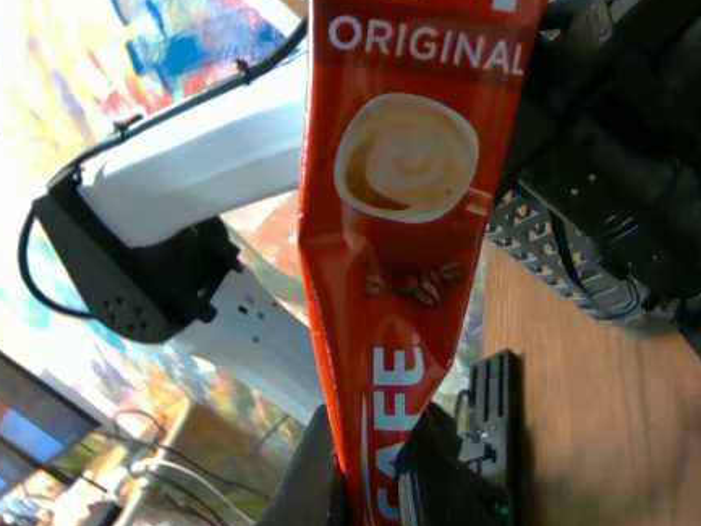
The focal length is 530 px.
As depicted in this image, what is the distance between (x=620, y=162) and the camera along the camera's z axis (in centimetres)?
19.6

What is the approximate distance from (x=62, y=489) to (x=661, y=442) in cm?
216.0

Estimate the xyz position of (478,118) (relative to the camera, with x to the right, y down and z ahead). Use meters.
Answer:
(0.017, -0.019, 0.069)

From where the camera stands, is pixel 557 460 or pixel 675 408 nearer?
pixel 675 408

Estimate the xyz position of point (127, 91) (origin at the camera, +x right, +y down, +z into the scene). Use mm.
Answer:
(-421, -324, 989)

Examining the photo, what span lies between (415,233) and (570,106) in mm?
145

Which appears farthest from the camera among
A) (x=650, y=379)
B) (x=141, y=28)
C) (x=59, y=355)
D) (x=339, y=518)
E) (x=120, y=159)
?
(x=59, y=355)

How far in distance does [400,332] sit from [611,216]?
0.164 metres

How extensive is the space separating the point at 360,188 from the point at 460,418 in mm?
594

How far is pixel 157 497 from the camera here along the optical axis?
1436 millimetres

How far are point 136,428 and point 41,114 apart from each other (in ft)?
3.270

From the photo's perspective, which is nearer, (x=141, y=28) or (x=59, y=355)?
(x=141, y=28)

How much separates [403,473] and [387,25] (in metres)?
0.058

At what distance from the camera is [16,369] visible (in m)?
1.340

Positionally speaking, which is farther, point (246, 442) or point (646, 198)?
point (246, 442)

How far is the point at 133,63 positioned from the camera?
3.107 ft

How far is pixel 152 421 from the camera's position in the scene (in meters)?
1.657

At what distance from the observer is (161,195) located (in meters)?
0.275

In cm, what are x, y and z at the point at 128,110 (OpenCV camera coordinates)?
(-42.9, -29.5, 101.7)

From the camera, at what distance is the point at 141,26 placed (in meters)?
0.898

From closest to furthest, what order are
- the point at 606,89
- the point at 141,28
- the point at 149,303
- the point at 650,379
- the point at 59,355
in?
the point at 606,89, the point at 149,303, the point at 650,379, the point at 141,28, the point at 59,355

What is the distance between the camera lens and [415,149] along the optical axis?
70 mm

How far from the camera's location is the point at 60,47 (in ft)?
3.168
